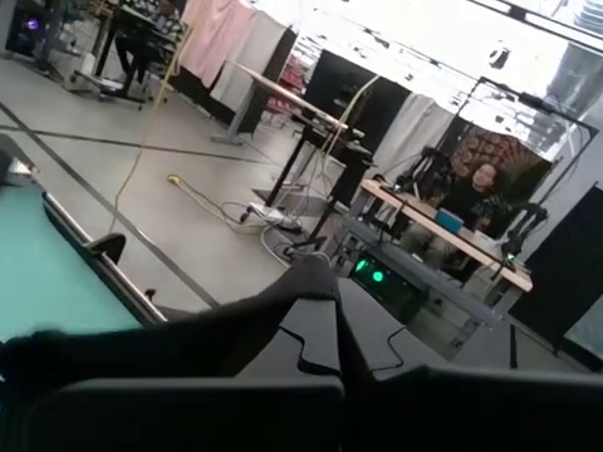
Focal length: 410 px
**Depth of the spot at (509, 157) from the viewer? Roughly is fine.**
138in

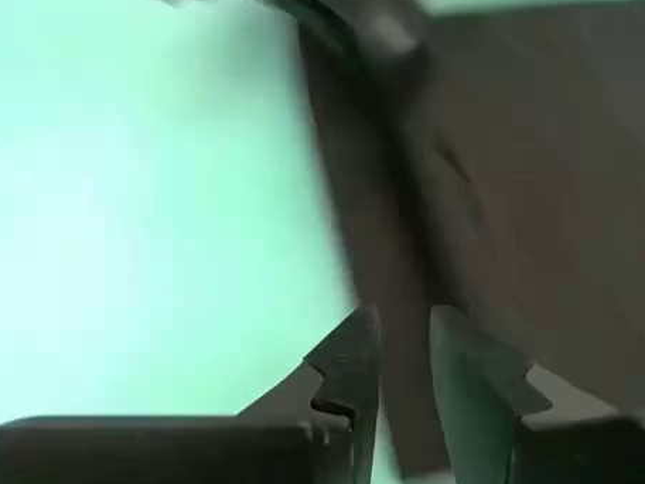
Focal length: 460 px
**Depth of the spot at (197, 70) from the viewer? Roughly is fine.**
10in

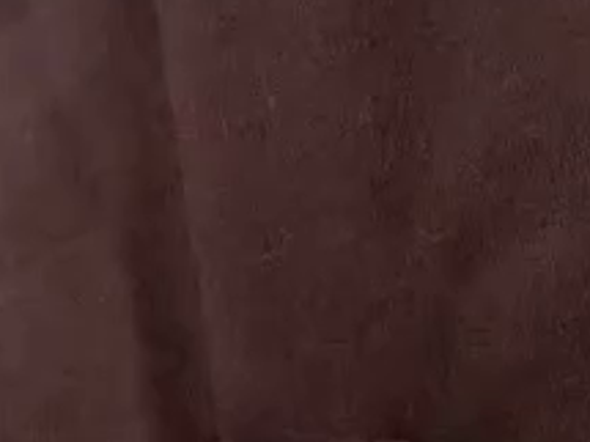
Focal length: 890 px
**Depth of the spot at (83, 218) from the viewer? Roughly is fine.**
6in

